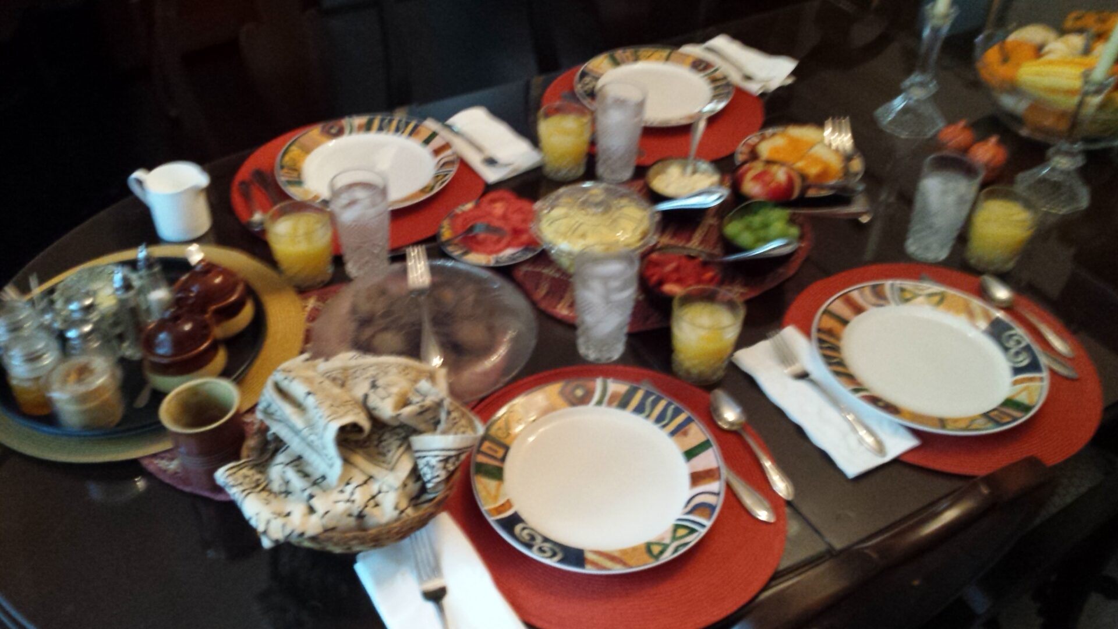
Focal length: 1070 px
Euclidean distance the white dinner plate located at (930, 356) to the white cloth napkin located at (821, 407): 168 mm
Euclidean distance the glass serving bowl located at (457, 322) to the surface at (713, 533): 400 mm
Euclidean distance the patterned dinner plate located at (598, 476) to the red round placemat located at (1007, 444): 449 mm
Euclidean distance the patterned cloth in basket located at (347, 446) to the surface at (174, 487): 218 mm
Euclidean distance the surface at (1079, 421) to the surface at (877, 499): 264 mm
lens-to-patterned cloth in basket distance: 1012 mm
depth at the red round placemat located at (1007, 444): 1164 mm
